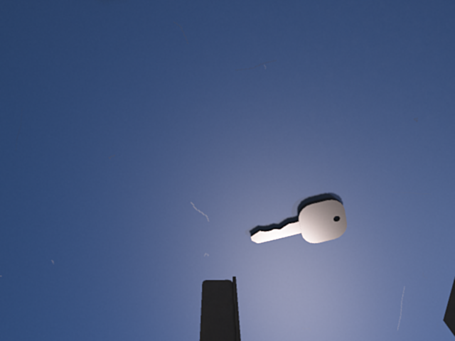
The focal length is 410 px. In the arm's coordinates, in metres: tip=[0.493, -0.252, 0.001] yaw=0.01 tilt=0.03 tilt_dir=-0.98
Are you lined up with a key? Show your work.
Key: at (311, 223)
Where the gripper would land: (288, 175)
Gap right in the image ≈ 0.015 m
Gap up in the image ≈ -0.029 m
Image right, in the arm's axes = (cos(yaw), sin(yaw)) = (cos(0.01), sin(0.01)) = (1.000, 0.010)
Image up, in the arm's axes = (-sin(yaw), cos(yaw)) = (-0.010, 1.000)
Move = gap right × image right + gap up × image up = 0.015 × (1.000, 0.010) + (-0.029) × (-0.010, 1.000) = (0.015, -0.029) m
New position = tip + move = (0.493, -0.252) + (0.015, -0.029) = (0.508, -0.281) m
Distance to move = √(0.015² + (-0.029)²) = 0.033 m
Lined up (within 0.02 m)? 0.033 ≥ 0.02, so no
